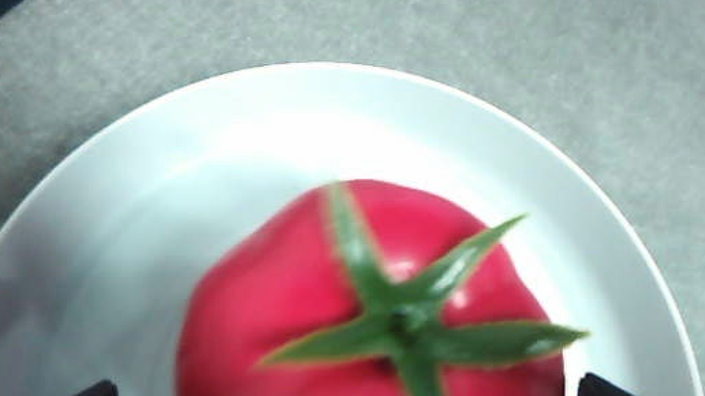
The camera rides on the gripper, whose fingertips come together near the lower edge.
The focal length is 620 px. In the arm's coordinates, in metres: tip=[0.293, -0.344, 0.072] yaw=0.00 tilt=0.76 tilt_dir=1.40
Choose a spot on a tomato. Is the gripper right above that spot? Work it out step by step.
Tomato: pixel (369, 383)
Spot straight below the gripper: (355, 394)
Error right in the image ≈ -0.002 m
Error up in the image ≈ -0.003 m
Image right, in the arm's axes = (cos(yaw), sin(yaw)) = (cos(0.00), sin(0.00)) = (1.000, 0.000)
Image up, in the arm's axes = (-sin(yaw), cos(yaw)) = (0.000, 1.000)
Move = error right * image right + error up * image up = -0.002 * (1.000, 0.000) + (-0.003) * (0.000, 1.000) = (-0.002, -0.003) m
Target = tip + move = (0.293, -0.344) + (-0.002, -0.003) = (0.291, -0.347) m
Length of the move = sqrt((-0.002)^2 + (-0.003)^2) = 0.004 m
Lined up (within 0.02 m)? 0.004 < 0.02, so yes
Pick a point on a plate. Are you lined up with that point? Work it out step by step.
Plate: pixel (108, 230)
Spot straight below the gripper: (355, 394)
Error right in the image ≈ -0.060 m
Error up in the image ≈ 0.047 m
Image right, in the arm's axes = (cos(yaw), sin(yaw)) = (cos(0.00), sin(0.00)) = (1.000, 0.000)
Image up, in the arm's axes = (-sin(yaw), cos(yaw)) = (0.000, 1.000)
Move = error right * image right + error up * image up = -0.060 * (1.000, 0.000) + 0.047 * (0.000, 1.000) = (-0.060, 0.047) m
Target = tip + move = (0.293, -0.344) + (-0.060, 0.047) = (0.233, -0.297) m
Length of the move = sqrt((-0.060)^2 + 0.047^2) = 0.076 m
Lined up (within 0.02 m)? 0.076 >= 0.02, so no
